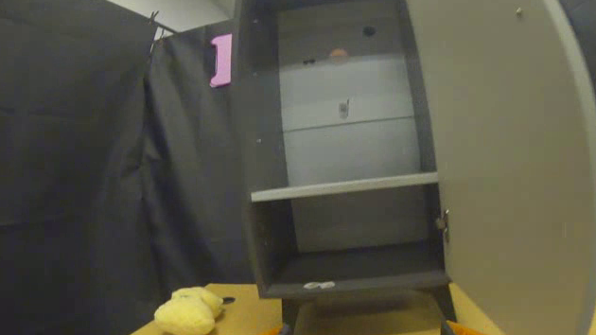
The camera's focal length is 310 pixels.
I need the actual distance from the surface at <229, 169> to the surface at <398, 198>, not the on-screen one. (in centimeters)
Best guess: 64.9 centimeters.

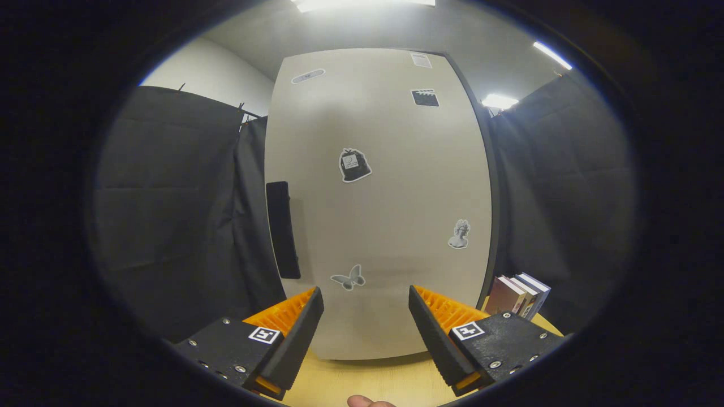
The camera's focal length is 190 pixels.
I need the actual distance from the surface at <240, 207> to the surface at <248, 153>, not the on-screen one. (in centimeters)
Best guess: 38.0 centimeters.

